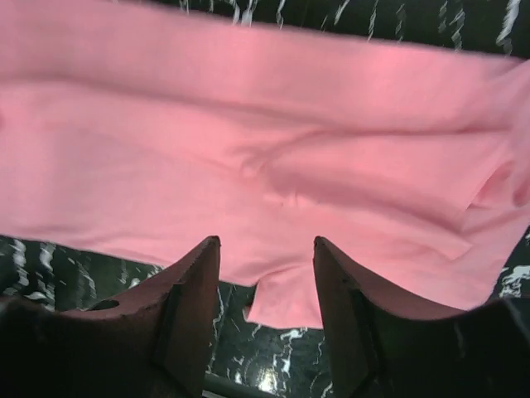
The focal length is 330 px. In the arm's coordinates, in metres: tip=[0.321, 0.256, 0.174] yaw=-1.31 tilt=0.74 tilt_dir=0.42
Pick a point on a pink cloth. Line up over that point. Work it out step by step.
Pink cloth: pixel (161, 128)
Where the gripper would land: (291, 199)
Error right in the picture ~ -0.123 m
Error up in the picture ~ 0.067 m
Picture right, in the arm's axes = (cos(yaw), sin(yaw)) = (cos(-1.31), sin(-1.31)) = (0.258, -0.966)
Picture up, in the arm's axes = (-sin(yaw), cos(yaw)) = (0.966, 0.258)
Move = error right * picture right + error up * picture up = -0.123 * (0.258, -0.966) + 0.067 * (0.966, 0.258) = (0.033, 0.136) m
New position = tip + move = (0.321, 0.256) + (0.033, 0.136) = (0.354, 0.392) m
Length of the move = sqrt(0.033**2 + 0.136**2) = 0.140 m
Lined up before moving (within 0.02 m)? 0.140 >= 0.02, so no
